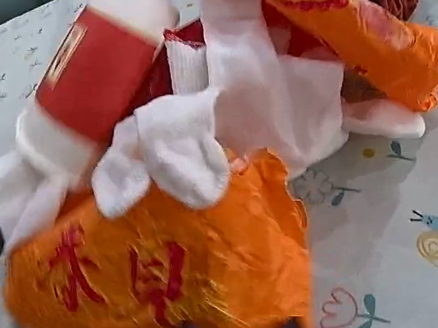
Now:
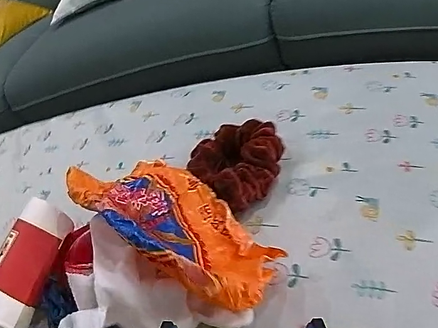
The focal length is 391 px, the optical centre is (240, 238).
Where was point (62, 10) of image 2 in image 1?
out of view
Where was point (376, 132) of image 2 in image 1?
out of view
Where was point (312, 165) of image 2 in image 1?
out of view
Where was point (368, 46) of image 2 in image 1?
out of view
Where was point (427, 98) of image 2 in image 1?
out of view
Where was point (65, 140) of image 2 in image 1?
out of view
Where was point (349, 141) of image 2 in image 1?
out of view
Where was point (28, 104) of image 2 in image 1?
out of view
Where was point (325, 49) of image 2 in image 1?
out of view
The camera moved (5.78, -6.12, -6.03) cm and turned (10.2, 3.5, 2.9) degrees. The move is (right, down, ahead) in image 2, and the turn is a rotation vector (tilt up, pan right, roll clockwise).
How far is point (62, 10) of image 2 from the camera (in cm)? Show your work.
Match in image 1: out of view, so can't triangulate
Depth by eye ≈ 81.3 cm
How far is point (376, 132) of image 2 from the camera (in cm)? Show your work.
Match in image 1: out of view, so can't triangulate
Depth by eye ≈ 27.7 cm
